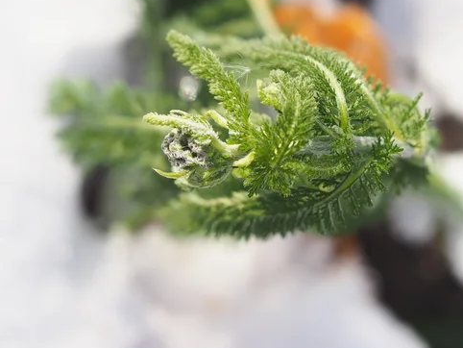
distance the orange blurred object at <339, 34> and the green stem at <148, 11>
4.7 cm

distance the point at <258, 284> and the point at <259, 262>
0.6 cm

distance the point at <118, 131> and the point at <288, 61>
5.1 cm

Range to the orange blurred object at <339, 34>?
21.3 cm

Estimate the distance from the camera to the green stem at <148, 11>.
19.7 cm

Say the depth of the point at <118, 131>.
17.8 cm

